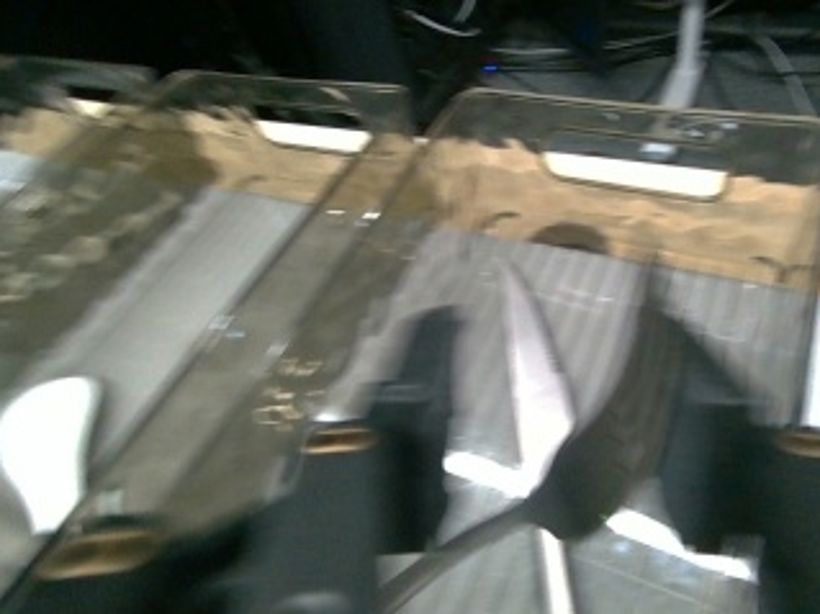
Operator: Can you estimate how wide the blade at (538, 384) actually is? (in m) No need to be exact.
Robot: I'd estimate 0.02m.
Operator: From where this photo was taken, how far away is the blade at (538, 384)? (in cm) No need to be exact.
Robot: Somewhere near 24cm.
